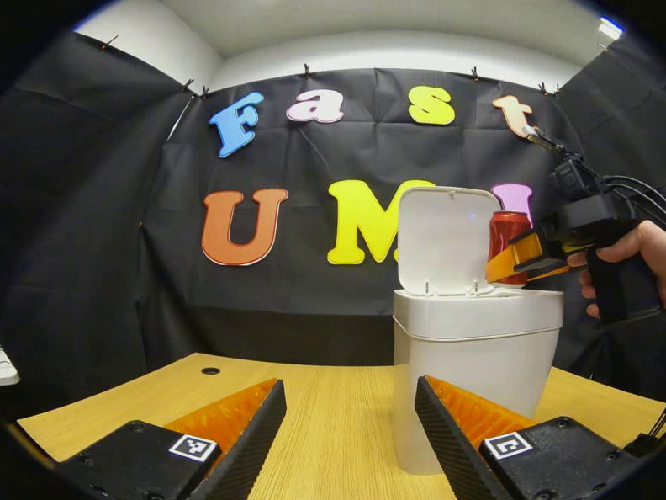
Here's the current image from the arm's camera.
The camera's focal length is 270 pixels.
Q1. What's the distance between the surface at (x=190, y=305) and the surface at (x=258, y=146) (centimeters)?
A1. I get 65.1 cm.

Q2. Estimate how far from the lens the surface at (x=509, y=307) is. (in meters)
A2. Looks like 0.197 m.

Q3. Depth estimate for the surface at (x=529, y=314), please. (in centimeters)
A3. 19.4 cm or so.

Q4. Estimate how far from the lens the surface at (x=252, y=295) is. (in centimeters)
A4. Roughly 76.3 cm from the viewpoint.

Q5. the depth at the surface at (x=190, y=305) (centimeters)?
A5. Close to 76.2 cm.

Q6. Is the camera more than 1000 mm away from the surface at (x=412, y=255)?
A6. no

